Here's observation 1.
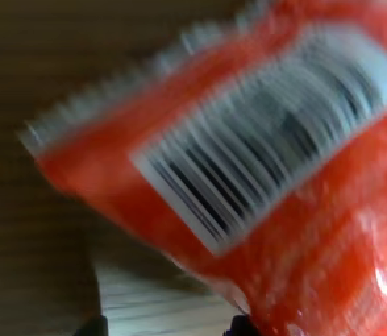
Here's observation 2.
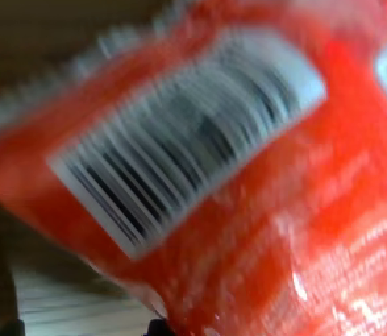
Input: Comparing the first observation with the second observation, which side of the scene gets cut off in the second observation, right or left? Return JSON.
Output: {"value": "left"}
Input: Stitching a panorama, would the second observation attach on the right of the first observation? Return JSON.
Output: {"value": "yes"}
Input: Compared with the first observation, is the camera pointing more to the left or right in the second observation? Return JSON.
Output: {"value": "right"}
